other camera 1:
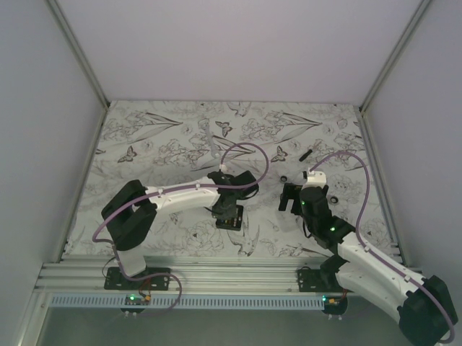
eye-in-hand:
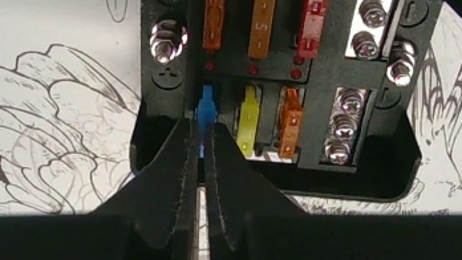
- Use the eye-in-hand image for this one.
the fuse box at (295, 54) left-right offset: Right by 3 cm.
